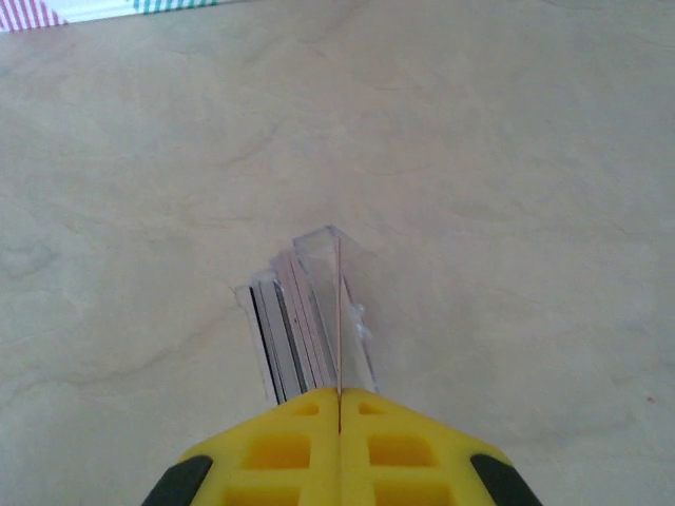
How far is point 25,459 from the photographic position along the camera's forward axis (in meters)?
0.369

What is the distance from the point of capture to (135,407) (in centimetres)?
34.4

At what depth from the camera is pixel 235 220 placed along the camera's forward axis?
34.0 centimetres

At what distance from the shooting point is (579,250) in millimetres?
266

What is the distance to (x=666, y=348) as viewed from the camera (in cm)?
24.6

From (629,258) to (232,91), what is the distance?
1.063 feet

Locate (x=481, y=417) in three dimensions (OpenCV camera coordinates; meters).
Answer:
(0.098, 0.107, 0.270)

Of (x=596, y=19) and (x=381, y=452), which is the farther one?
(x=596, y=19)

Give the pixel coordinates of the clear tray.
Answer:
(357, 276)

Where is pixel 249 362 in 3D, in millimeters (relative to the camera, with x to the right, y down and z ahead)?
(-64, 84, 321)

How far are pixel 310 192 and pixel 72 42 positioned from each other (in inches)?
12.41

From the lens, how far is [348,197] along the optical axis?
315 millimetres

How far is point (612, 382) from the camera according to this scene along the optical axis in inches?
9.90

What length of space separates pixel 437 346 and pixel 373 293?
2.24 inches

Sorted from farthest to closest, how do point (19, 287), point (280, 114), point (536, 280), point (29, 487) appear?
point (19, 287)
point (29, 487)
point (280, 114)
point (536, 280)

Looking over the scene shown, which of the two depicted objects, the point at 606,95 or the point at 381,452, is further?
the point at 606,95

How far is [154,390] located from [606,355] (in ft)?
1.092

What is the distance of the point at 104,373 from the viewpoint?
357mm
